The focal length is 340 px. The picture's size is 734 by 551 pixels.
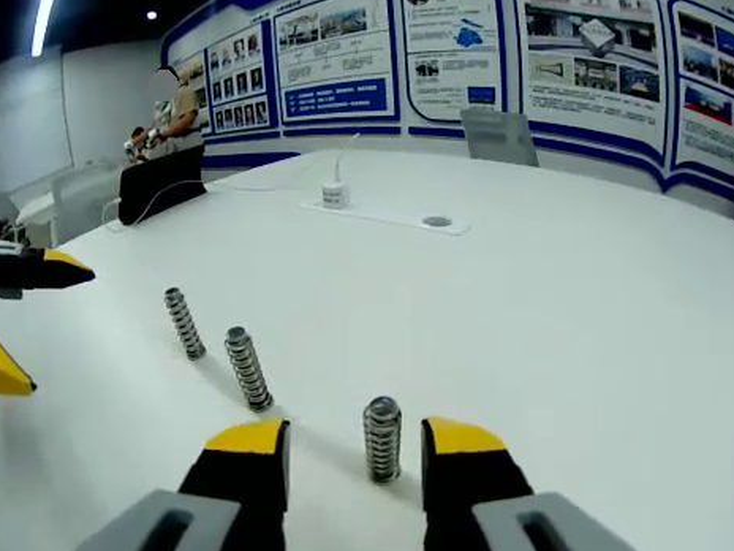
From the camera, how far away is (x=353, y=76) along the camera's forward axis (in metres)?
2.19

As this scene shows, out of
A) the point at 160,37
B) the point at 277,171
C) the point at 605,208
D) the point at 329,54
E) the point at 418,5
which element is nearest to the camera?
the point at 605,208

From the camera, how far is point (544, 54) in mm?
1428

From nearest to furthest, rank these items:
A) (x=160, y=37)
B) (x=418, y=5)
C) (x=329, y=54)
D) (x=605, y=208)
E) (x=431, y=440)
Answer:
(x=431, y=440) → (x=605, y=208) → (x=418, y=5) → (x=329, y=54) → (x=160, y=37)

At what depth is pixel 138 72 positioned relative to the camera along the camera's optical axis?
3210 mm

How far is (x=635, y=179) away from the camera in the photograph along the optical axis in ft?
4.80

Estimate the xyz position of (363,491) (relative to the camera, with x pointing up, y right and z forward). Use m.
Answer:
(-0.108, -0.001, 0.141)

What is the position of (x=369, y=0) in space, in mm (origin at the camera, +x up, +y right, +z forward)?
(1966, 35, 1788)

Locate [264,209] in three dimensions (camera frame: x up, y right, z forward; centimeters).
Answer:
(11.6, -18.0, 56.0)

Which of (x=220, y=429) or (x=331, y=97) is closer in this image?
(x=220, y=429)

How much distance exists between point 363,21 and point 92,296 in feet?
8.12

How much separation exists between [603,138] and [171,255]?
2141 millimetres

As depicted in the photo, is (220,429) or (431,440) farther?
(220,429)

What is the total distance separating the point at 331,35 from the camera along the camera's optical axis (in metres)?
2.08

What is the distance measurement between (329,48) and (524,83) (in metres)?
1.50

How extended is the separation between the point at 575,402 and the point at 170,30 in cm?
524.5

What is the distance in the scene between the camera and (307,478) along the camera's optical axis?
147 mm

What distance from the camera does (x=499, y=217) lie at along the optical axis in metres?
0.47

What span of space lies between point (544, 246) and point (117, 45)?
534.4 centimetres

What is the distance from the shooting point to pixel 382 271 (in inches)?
13.41

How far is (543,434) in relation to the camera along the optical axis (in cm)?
15.7

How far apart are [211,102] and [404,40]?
2475 mm

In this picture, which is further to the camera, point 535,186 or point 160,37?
point 160,37
